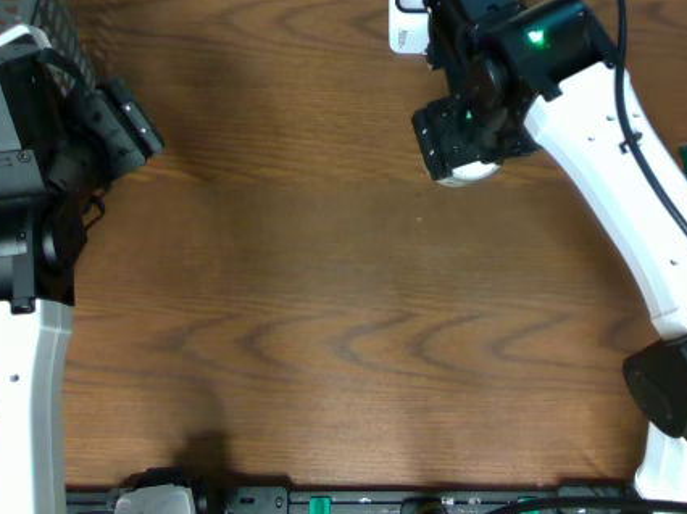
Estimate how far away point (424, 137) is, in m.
0.69
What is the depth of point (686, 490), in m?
0.61
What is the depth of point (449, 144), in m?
0.67
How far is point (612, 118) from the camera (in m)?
0.48
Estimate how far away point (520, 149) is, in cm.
67.3
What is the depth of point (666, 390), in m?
0.49
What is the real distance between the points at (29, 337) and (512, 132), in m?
0.40
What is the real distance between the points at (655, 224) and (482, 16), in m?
0.21
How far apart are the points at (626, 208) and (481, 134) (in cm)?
19.1
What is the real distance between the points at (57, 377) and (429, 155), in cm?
37.4
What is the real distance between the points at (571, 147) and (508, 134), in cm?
13.5
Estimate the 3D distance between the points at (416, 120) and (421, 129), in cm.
1.0
